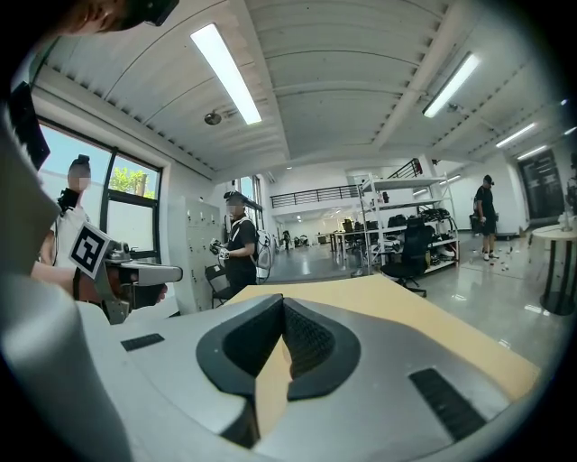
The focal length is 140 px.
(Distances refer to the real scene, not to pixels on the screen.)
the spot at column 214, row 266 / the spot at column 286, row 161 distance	2.29m
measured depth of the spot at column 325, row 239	4.97m
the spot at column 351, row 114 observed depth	1.59m
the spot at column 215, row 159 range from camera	2.41m
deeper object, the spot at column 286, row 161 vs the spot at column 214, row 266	The spot at column 286, row 161
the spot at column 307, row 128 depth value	1.92m
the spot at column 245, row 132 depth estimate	1.84m
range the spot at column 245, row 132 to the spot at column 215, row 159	0.98m
